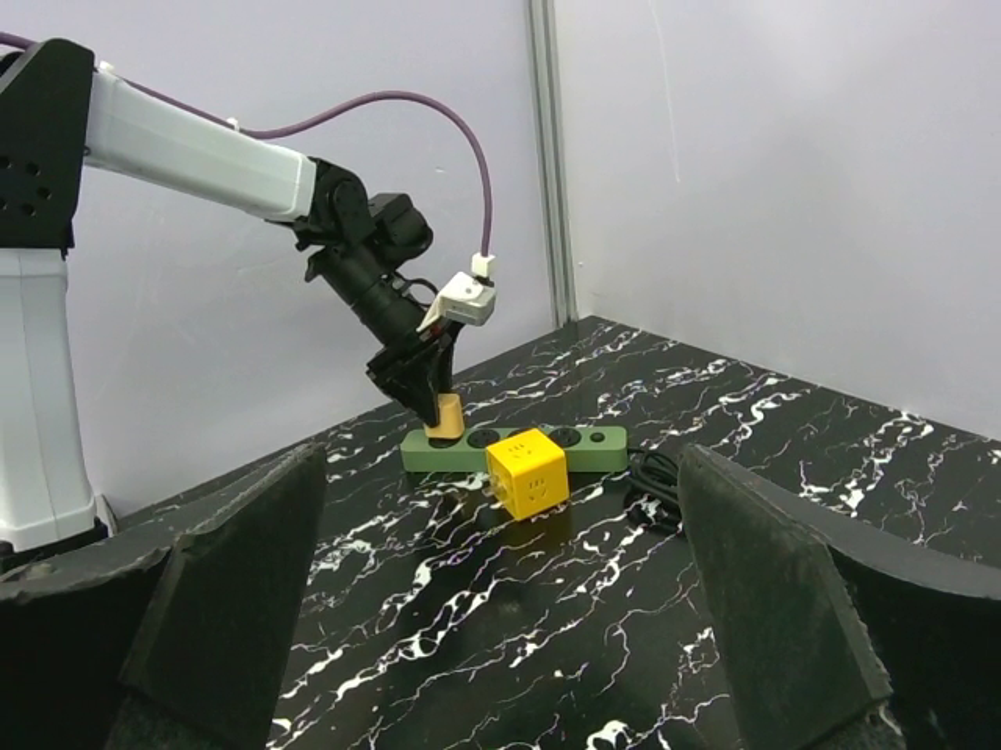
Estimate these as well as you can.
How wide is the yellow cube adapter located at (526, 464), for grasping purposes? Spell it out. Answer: Seventy-six millimetres
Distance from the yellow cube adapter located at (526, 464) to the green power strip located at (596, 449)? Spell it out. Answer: Ninety-eight millimetres
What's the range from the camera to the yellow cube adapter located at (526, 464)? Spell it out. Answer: Five hundred seventy-six millimetres
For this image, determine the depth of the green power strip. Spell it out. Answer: Six hundred thirty-eight millimetres
